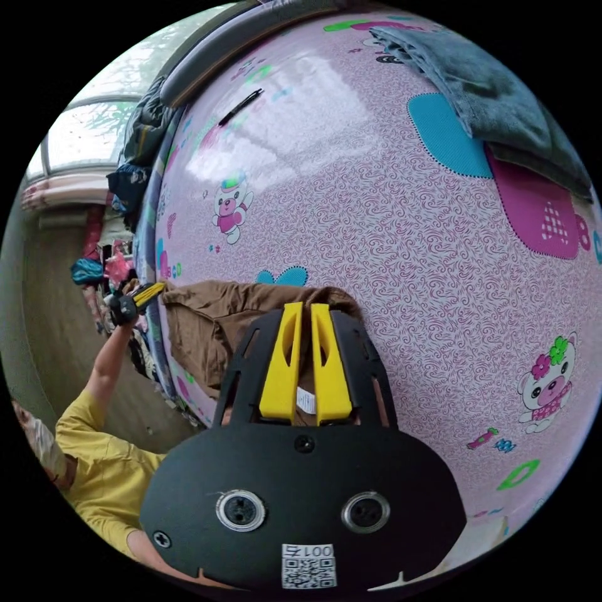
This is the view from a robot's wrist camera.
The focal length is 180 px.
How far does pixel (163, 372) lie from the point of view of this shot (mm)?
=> approximately 837 mm
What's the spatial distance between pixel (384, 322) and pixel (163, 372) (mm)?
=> approximately 1213 mm
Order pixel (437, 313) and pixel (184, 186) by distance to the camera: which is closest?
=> pixel (437, 313)
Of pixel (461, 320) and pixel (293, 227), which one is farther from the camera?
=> pixel (293, 227)
